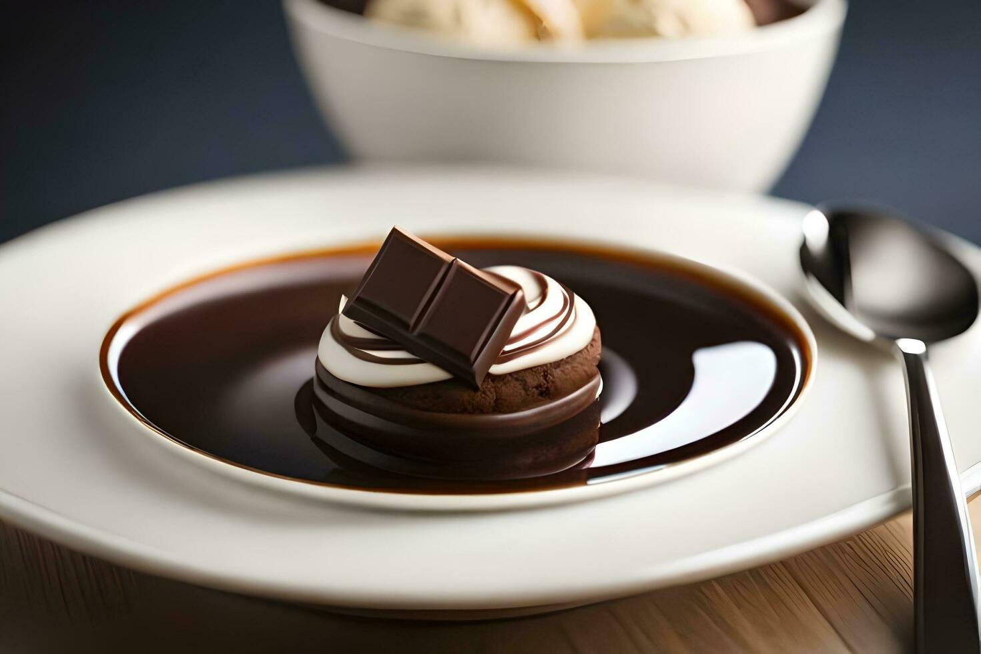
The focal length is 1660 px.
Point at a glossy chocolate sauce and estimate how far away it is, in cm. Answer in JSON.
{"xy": [283, 313], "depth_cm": 41.4}
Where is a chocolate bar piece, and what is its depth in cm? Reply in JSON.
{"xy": [438, 306], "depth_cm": 36.5}
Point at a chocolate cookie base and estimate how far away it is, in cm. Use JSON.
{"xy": [463, 432], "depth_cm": 35.2}
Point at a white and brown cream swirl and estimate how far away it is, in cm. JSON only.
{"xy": [523, 348], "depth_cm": 36.7}
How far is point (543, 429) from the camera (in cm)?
36.0
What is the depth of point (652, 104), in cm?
50.3
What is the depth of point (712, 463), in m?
0.333
